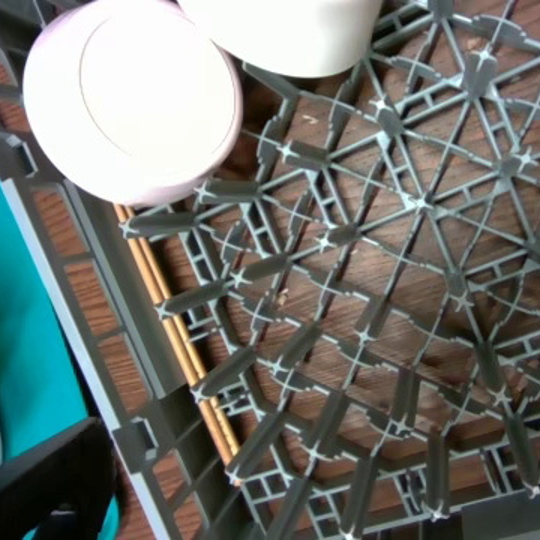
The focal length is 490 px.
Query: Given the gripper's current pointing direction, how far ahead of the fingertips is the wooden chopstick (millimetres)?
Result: 193 mm
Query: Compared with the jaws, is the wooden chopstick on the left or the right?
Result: left
